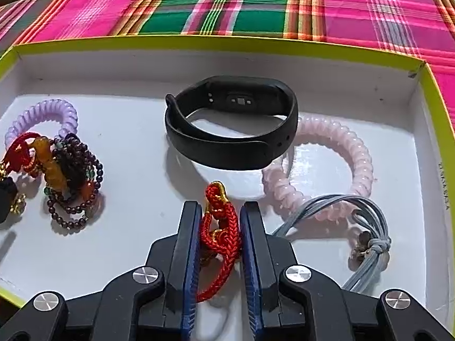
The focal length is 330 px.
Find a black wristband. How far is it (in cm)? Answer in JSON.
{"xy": [227, 94], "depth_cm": 16.5}
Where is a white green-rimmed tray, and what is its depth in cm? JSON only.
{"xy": [116, 83], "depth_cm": 20.4}
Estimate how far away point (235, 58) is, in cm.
17.5
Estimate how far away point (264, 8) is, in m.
0.25
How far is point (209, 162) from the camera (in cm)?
13.5
